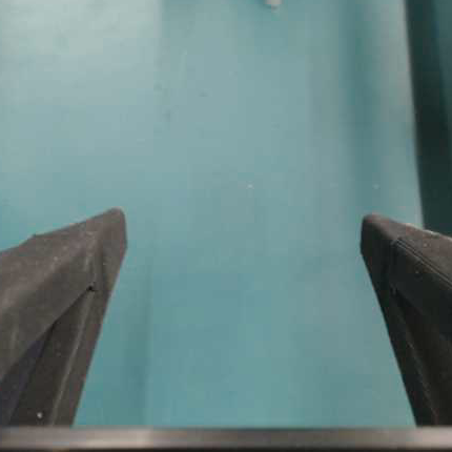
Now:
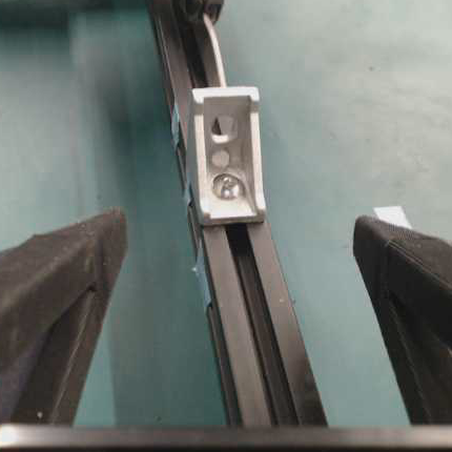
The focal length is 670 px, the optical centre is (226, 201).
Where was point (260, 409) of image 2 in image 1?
out of view
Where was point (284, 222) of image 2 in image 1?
out of view
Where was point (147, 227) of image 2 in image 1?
[444, 52]
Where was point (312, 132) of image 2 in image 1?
out of view
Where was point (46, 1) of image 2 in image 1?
out of view
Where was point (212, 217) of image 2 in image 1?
out of view
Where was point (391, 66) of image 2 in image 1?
out of view
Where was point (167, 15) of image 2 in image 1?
out of view
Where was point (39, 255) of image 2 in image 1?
on the gripper
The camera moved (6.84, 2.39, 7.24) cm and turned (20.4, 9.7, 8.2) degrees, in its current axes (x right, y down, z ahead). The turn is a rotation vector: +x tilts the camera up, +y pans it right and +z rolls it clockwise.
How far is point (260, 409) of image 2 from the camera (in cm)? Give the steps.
Match in image 1: out of view, so can't triangulate
Depth by eye: about 15.1 cm
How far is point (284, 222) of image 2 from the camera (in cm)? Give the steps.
Match in image 1: out of view, so can't triangulate
Depth by eye: about 24.5 cm
